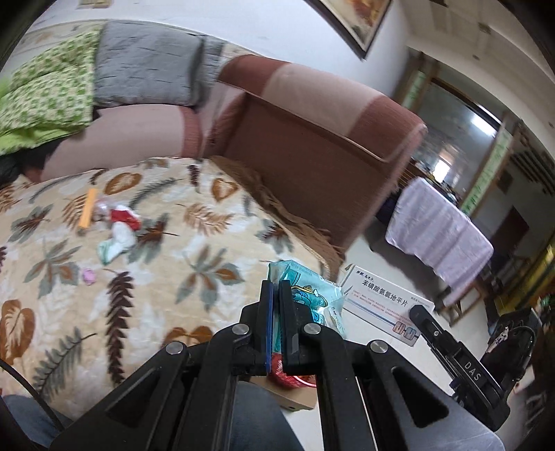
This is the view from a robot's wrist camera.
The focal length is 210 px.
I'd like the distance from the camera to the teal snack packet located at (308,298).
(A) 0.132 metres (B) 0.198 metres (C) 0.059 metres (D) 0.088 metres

A

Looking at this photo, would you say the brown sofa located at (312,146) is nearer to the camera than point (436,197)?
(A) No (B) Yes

B

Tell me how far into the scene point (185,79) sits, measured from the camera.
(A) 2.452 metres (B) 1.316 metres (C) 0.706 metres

C

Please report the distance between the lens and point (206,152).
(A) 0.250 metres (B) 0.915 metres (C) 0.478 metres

B

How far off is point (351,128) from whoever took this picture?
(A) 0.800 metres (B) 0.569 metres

B

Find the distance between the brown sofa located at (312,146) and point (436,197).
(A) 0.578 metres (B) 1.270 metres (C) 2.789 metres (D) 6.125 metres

B

